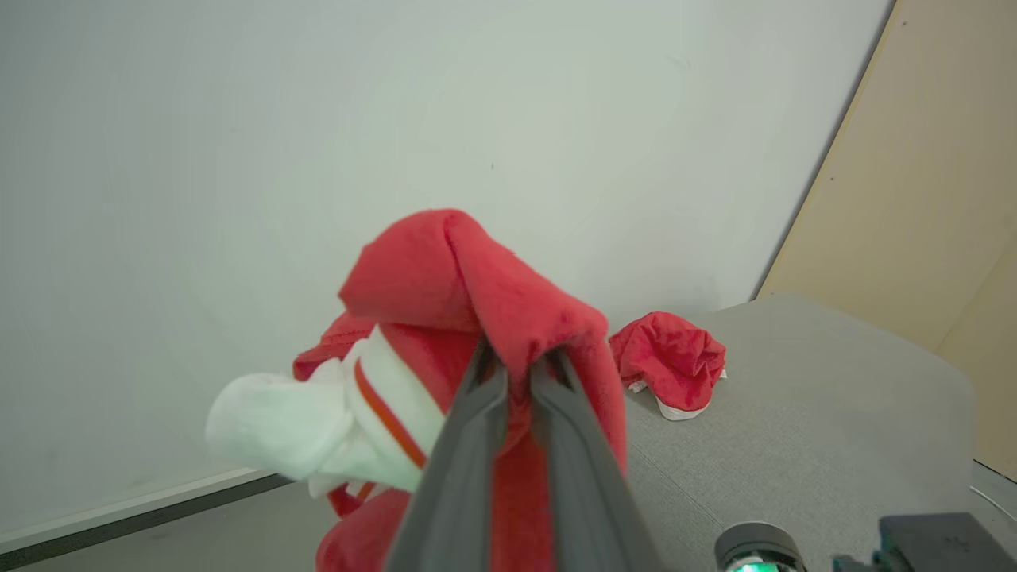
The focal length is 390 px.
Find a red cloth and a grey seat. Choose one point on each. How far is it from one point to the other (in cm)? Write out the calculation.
Red cloth: pixel (669, 354), depth ≈ 55.8 cm
Grey seat: pixel (828, 443), depth ≈ 51.3 cm
Gap in the image plane ≈ 23.7 cm
Depth gap = 55.8 − 51.3 = 4.5 cm
Distance = √(gap in the image plane² + depth gap²) = √(23.7² + 4.5²) = 24.1 cm
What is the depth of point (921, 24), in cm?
107.8
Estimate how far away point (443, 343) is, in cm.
10.6
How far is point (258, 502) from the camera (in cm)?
66.3
